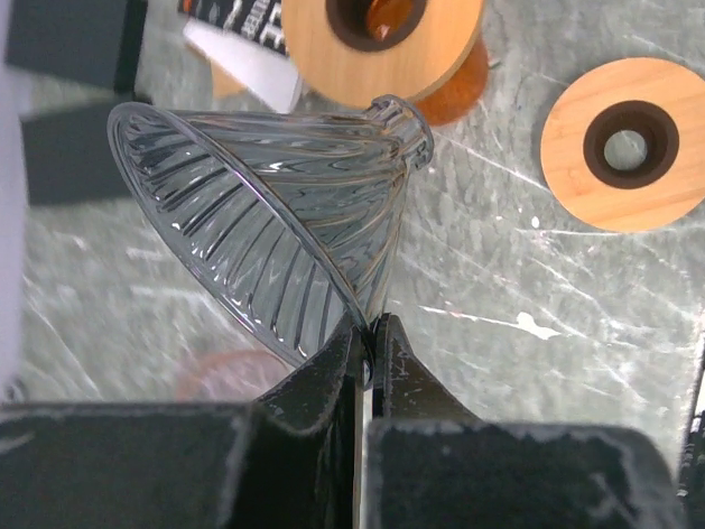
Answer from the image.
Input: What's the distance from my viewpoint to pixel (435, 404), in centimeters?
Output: 7.9 centimeters.
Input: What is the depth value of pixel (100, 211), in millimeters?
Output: 552 millimeters.
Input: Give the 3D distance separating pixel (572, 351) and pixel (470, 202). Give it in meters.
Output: 0.144 meters.
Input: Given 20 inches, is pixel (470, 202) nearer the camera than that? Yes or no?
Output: Yes.
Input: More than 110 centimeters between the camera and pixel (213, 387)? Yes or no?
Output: No.
